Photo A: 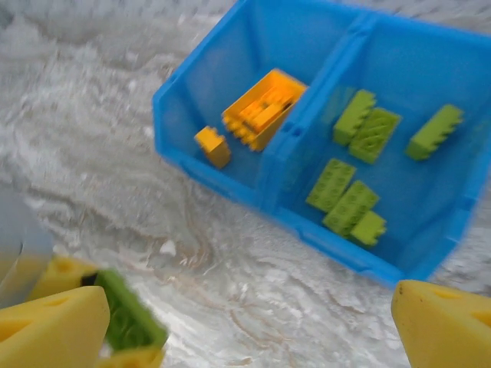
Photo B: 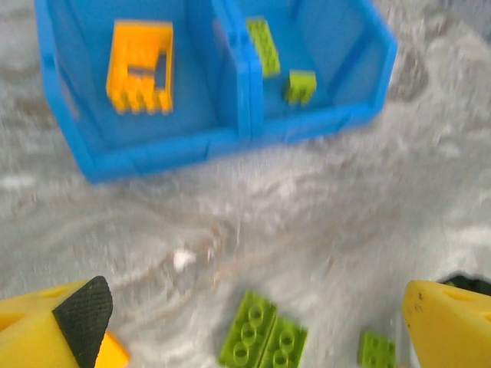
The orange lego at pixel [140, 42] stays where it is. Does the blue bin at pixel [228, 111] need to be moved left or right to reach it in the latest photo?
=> Left.
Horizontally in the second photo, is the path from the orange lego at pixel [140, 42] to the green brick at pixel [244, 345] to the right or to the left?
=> Right.
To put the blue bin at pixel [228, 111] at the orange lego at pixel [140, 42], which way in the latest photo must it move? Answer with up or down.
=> Up.
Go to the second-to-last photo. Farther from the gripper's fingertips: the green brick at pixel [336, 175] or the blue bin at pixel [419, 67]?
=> The blue bin.
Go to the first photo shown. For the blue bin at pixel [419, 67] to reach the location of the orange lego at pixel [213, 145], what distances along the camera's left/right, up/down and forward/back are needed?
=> 22.8 cm left / 8.2 cm down / 3.1 cm forward.
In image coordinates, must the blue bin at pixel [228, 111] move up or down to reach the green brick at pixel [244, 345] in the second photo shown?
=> Down.
